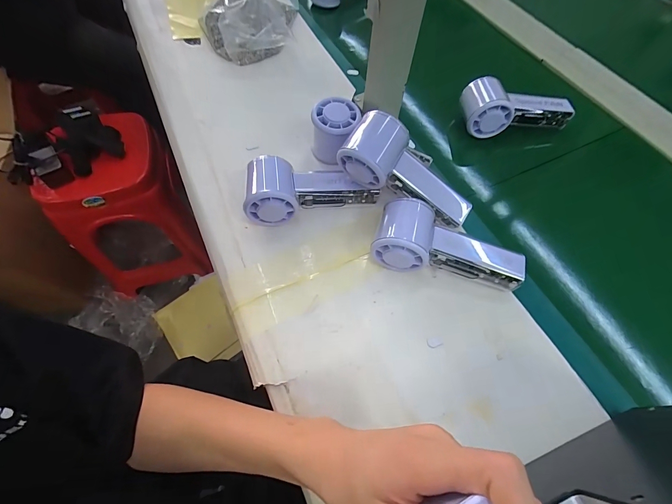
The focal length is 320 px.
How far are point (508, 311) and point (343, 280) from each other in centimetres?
16.9

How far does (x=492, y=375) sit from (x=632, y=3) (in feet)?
2.916

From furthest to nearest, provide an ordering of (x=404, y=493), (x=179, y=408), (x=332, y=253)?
(x=332, y=253) → (x=179, y=408) → (x=404, y=493)

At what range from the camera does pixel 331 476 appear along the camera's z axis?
18.9cm

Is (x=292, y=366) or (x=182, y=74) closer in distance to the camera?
(x=292, y=366)

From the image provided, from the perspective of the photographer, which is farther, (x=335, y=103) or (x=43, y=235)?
(x=43, y=235)

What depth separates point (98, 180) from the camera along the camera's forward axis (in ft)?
2.589

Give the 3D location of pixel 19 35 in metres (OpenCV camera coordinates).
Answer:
(-0.815, -0.557, 0.830)

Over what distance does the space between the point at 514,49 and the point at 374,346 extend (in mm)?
534

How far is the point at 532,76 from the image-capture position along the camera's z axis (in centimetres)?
58.3

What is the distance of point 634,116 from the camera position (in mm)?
669

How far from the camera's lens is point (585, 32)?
74.4 cm

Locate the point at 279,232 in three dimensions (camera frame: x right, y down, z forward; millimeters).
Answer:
(-64, -23, 369)

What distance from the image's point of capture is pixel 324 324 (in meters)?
0.319

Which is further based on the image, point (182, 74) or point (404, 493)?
point (182, 74)

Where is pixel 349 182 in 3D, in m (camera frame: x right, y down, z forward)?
(0.015, -0.078, 0.362)

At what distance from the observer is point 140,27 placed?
53.8 cm

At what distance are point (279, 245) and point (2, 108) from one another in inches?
40.89

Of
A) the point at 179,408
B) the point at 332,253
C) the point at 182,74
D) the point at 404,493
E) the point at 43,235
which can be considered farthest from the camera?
the point at 43,235

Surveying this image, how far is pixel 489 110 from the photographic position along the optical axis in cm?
42.2

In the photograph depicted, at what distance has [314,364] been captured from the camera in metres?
0.300

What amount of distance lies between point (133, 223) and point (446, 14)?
1.301 meters

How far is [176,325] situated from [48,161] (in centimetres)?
58.7
